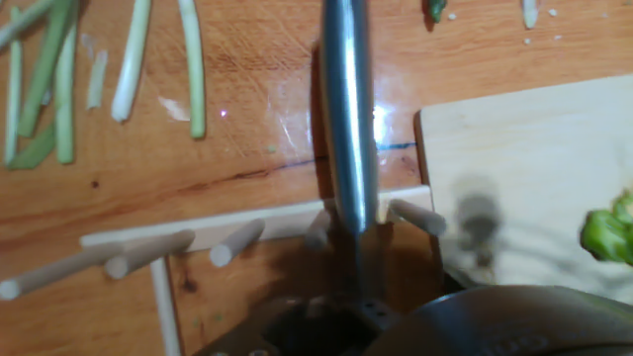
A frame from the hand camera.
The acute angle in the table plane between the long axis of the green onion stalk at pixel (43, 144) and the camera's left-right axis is 43°.
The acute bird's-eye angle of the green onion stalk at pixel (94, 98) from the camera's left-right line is 80°.
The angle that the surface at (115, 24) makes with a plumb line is 90°.
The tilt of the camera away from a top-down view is 2°.
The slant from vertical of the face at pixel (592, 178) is 90°.
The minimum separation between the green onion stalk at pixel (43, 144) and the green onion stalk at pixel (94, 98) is 0.023 m.
